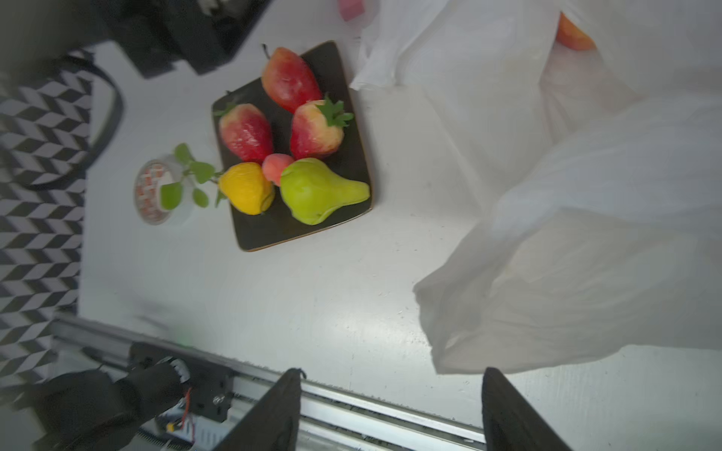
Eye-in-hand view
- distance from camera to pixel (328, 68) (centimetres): 31
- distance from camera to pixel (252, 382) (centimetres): 36
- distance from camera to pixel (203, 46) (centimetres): 11
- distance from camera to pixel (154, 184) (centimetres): 39
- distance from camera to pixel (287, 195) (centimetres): 26
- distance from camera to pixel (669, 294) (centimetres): 23
